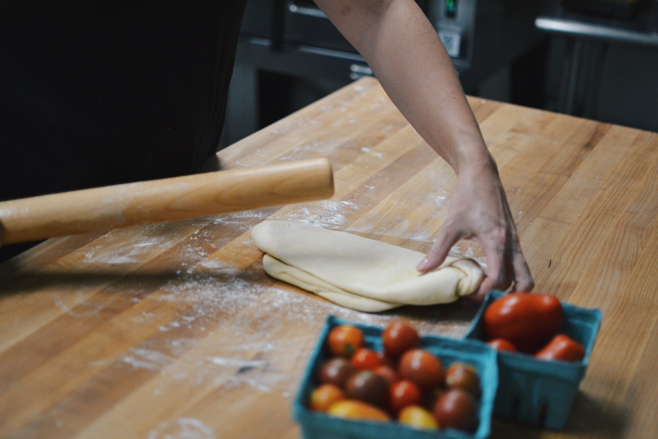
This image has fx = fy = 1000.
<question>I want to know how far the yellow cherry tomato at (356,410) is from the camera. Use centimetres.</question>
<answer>71.7 centimetres</answer>
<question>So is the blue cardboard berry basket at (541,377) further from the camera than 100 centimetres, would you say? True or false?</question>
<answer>False</answer>
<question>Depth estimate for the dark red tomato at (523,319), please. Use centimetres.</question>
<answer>81.6 centimetres</answer>
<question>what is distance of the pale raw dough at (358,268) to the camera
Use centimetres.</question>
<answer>99.9 centimetres</answer>
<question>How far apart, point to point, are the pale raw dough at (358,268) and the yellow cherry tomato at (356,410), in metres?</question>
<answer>0.296 metres</answer>
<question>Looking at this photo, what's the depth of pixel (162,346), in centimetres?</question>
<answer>90.2 centimetres</answer>
